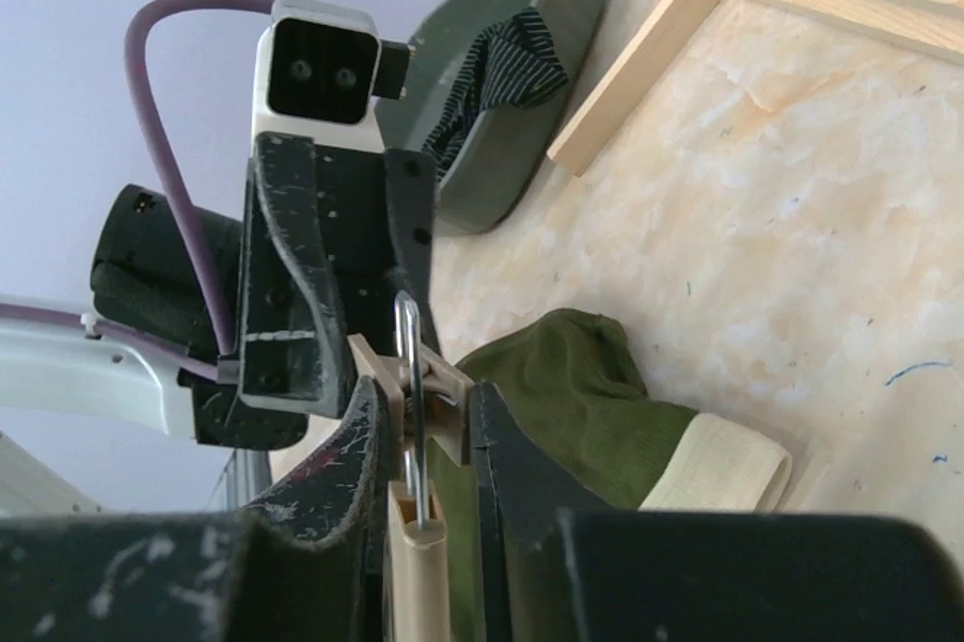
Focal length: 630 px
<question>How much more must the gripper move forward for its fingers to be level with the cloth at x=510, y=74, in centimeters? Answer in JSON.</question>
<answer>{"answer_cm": 28.7}</answer>
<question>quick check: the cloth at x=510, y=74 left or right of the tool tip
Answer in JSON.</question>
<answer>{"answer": "right"}</answer>
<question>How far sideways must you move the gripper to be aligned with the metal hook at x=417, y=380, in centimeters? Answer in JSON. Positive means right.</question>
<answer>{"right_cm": -0.6}</answer>
